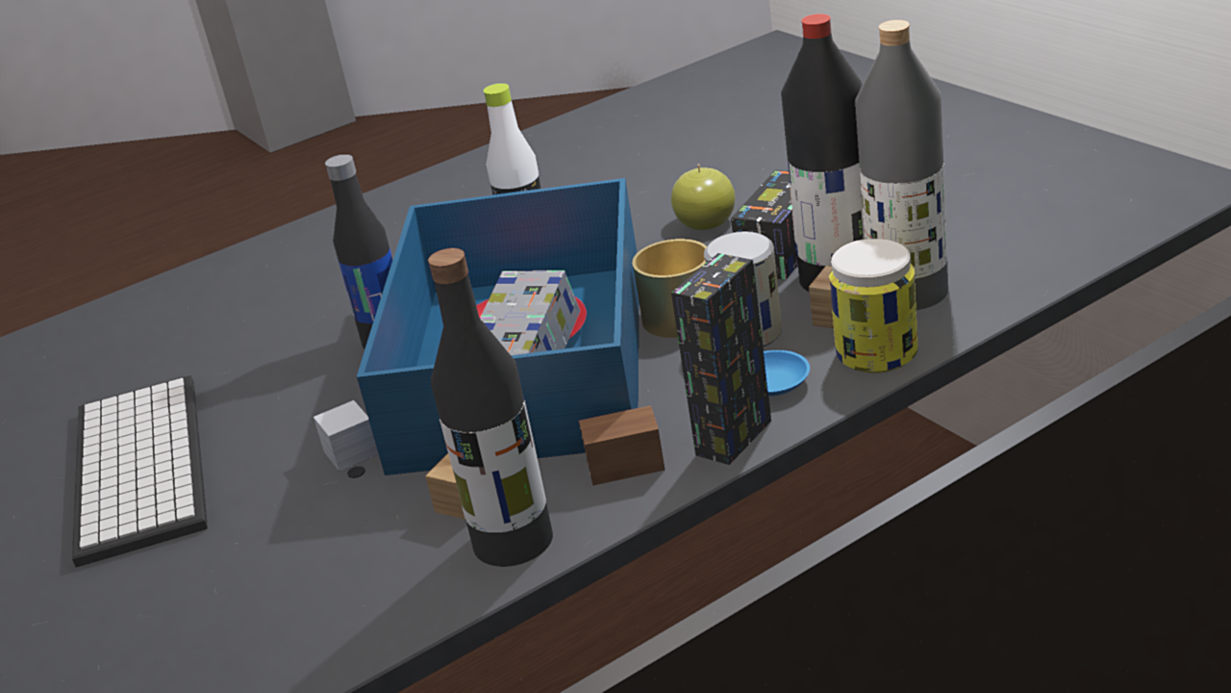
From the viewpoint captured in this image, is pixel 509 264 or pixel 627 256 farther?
pixel 509 264

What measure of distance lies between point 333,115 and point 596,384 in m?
2.831

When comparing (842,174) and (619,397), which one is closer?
(619,397)

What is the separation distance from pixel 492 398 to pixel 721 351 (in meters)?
0.236

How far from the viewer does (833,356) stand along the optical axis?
1568 mm

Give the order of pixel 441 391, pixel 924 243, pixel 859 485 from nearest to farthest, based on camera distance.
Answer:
pixel 441 391, pixel 924 243, pixel 859 485

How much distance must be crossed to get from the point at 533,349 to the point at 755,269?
24.7 centimetres

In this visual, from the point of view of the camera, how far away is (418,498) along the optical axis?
1.462m

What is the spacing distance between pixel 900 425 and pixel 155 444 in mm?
1351

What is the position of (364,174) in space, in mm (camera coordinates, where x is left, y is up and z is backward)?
(646, 441, -3801)

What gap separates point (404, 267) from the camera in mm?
1673

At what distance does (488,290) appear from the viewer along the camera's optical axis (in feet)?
5.924

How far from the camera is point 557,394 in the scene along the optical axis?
57.02 inches

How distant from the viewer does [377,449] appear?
4.877ft

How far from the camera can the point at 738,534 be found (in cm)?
233.7

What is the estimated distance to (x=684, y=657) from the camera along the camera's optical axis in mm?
1060

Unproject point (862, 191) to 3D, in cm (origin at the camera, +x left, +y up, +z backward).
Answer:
(-26.6, 16.7, -159.3)
